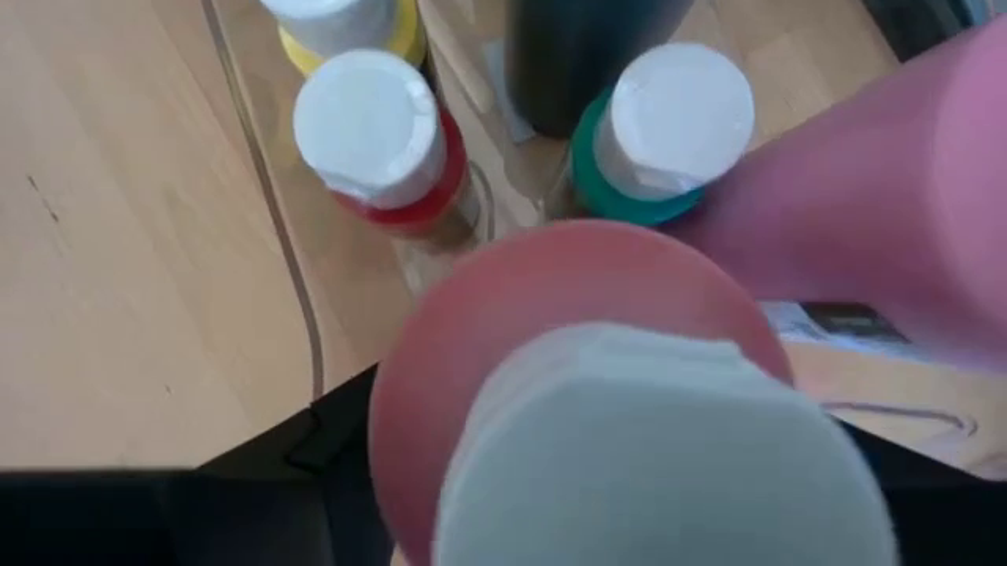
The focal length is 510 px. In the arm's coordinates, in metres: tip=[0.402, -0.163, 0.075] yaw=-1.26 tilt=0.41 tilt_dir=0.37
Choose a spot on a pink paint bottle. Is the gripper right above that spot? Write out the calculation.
Pink paint bottle: at (852, 225)
Going straight down, the gripper lands at: (550, 365)
Error right in the image ≈ 0.040 m
Error up in the image ≈ 0.024 m
Image right, in the arm's axes = (cos(yaw), sin(yaw)) = (cos(-1.26), sin(-1.26)) = (0.306, -0.952)
Image up, in the arm's axes = (-sin(yaw), cos(yaw)) = (0.952, 0.306)
Move = error right × image right + error up × image up = 0.040 × (0.306, -0.952) + 0.024 × (0.952, 0.306) = (0.035, -0.031) m
Target = tip + move = (0.402, -0.163) + (0.035, -0.031) = (0.437, -0.194) m
Distance to move = √(0.035² + (-0.031)²) = 0.047 m
Lined up (within 0.02 m)? 0.047 ≥ 0.02, so no
